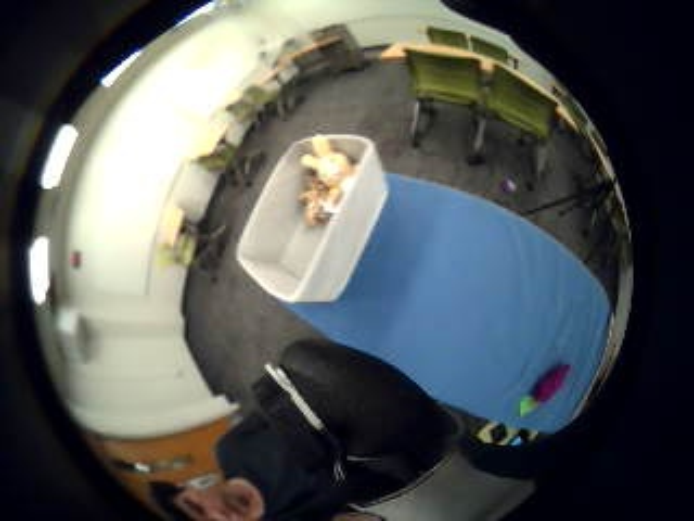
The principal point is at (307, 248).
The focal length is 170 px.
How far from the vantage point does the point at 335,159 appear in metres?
0.388
